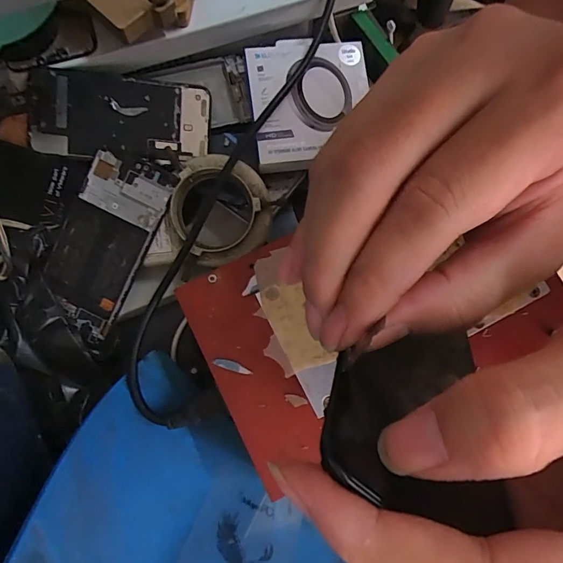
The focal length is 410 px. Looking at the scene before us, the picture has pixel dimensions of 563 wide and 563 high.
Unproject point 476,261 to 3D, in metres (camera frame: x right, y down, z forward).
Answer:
(0.060, -0.006, 0.126)

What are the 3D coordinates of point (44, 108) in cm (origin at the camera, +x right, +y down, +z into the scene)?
(-20.0, -14.5, 34.8)

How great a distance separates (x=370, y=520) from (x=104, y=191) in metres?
0.323

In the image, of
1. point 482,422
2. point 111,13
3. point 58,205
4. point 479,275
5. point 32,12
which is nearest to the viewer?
point 482,422

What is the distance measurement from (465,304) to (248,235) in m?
0.235

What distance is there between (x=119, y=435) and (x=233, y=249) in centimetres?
16.1

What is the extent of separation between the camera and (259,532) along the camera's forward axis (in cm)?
31.1

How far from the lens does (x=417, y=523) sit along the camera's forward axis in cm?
9.6

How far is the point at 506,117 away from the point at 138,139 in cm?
31.6

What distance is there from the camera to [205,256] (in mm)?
340

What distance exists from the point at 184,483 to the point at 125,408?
0.240 feet

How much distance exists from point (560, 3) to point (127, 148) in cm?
31.5

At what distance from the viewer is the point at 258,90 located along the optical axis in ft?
1.166

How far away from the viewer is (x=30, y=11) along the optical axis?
0.794ft

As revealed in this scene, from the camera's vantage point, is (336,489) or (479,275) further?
(479,275)

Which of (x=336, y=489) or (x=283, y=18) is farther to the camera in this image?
(x=283, y=18)

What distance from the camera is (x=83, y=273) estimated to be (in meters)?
0.345

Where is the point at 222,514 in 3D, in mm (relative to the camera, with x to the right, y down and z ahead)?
(-44, 176, 312)

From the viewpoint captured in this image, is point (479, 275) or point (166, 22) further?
point (166, 22)

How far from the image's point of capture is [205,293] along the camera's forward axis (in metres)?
0.302

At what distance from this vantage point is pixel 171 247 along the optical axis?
0.344m

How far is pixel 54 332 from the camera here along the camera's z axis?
13.14 inches

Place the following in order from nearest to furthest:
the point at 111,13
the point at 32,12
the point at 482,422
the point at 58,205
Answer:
the point at 482,422 → the point at 32,12 → the point at 111,13 → the point at 58,205
